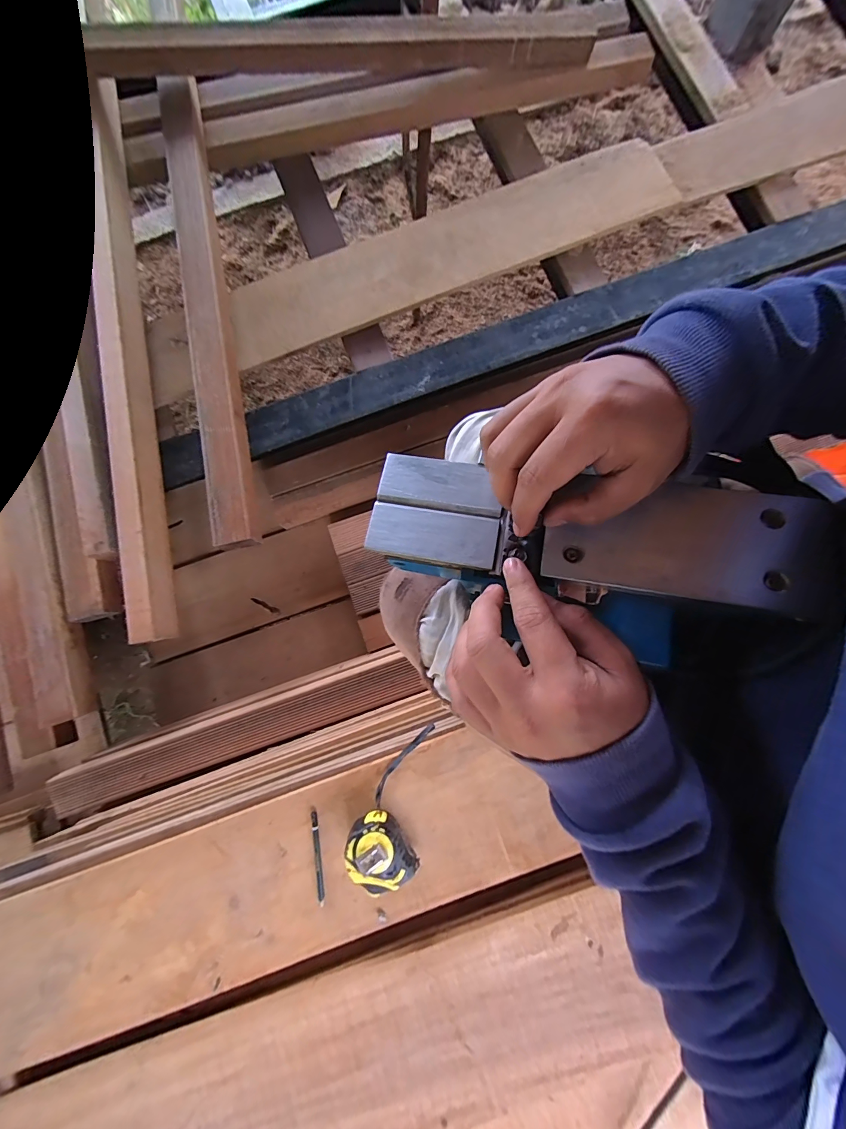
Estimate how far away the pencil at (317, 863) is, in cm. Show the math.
Opposite edges: (312, 808), (322, 906)
Actual size across the view ≈ 12.4 cm
Size in pixels = √((322 − 312)² + (906 − 808)²) = 99 px
Focal length ≈ 370 px
Distance = focal length × actual size ÷ size in pixels = 370 × 12.4 ÷ 99 = 46.3 cm
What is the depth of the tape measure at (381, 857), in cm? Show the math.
Opposite edges: (356, 820), (398, 890)
Actual size across the view ≈ 9.8 cm
Size in pixels = √((398 − 356)² + (890 − 820)²) = 82 px
Distance = focal length × actual size ÷ size in pixels = 370 × 9.8 ÷ 82 = 44.2 cm
